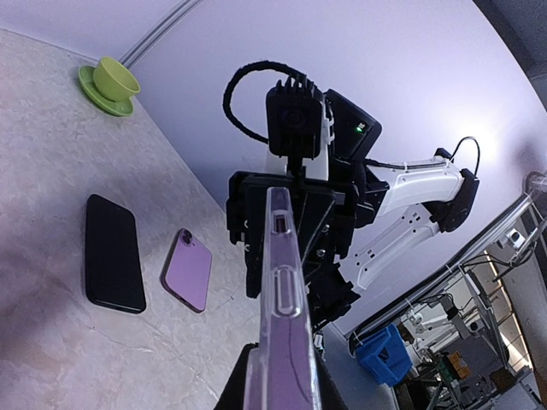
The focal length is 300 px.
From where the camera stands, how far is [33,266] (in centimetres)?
20.1

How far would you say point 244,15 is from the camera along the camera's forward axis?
27.11 inches

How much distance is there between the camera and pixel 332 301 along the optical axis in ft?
1.764

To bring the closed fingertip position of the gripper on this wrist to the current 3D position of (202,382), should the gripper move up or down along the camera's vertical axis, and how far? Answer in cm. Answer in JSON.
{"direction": "down", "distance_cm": 14.3}

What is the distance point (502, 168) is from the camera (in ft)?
2.209

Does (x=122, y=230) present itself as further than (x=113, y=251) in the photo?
Yes

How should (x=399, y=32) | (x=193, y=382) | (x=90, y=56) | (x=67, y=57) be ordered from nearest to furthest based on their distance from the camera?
(x=193, y=382) < (x=67, y=57) < (x=90, y=56) < (x=399, y=32)

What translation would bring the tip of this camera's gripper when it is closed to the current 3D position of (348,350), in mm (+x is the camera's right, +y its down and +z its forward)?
(199, 343, 646)

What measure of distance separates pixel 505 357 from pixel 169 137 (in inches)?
46.99

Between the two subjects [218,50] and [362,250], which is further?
[218,50]

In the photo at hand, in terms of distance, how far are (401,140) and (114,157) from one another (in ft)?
2.096

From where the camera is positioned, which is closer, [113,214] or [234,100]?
[113,214]

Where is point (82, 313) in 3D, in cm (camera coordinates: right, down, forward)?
(-17.1, 9.6, 21.9)

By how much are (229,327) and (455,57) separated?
0.825 metres

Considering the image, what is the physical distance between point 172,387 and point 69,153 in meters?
0.316

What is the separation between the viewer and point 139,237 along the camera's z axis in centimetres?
37.1

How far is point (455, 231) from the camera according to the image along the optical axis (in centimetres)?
72.1

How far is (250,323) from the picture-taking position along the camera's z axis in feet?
1.510

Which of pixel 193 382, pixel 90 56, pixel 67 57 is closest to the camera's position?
pixel 193 382

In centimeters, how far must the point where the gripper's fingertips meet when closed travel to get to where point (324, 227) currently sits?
12.6

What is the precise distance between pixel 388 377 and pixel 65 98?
1.001 m

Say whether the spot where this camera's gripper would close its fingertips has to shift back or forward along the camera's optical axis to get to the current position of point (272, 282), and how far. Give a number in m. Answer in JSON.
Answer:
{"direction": "back", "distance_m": 0.021}

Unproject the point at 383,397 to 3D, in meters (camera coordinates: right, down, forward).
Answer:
(0.307, 0.543, 0.697)

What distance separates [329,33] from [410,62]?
22.1 cm

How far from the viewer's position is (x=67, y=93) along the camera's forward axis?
407 millimetres

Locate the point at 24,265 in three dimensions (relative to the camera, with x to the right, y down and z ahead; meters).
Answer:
(-0.214, 0.051, 0.193)

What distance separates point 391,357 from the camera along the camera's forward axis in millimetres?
805
